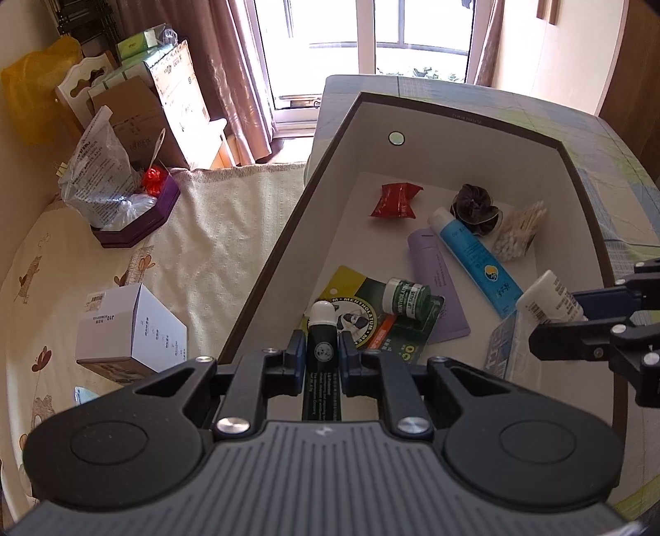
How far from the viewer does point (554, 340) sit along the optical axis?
0.368ft

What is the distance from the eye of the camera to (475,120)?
28.7 centimetres

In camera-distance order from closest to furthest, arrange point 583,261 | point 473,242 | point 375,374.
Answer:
1. point 375,374
2. point 583,261
3. point 473,242

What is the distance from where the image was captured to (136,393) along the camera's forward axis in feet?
0.222

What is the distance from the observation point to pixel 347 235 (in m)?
0.340

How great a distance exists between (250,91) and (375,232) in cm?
138.3

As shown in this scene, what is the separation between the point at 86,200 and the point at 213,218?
1.327 feet

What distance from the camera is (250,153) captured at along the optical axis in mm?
1548

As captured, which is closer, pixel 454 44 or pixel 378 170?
pixel 378 170

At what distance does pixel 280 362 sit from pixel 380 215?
255 mm

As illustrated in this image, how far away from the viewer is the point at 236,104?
1373 millimetres

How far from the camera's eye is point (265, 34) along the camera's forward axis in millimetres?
1405

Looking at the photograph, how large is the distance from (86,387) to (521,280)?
33.64 inches

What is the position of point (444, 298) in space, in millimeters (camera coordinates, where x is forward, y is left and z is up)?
(262, -108, -33)

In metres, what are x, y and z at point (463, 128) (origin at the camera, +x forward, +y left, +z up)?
(0.300, -0.157, 0.152)

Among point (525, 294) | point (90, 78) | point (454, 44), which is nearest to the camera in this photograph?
point (525, 294)

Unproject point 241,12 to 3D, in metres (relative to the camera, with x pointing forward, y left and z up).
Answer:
(1.076, 0.394, 1.198)

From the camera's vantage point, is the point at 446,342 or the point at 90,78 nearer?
the point at 446,342

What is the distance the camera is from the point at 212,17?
0.991 metres

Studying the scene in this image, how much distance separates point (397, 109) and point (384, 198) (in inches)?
4.16

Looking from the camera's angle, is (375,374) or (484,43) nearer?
(375,374)

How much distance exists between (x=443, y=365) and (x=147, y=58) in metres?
1.062

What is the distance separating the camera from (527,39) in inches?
30.64
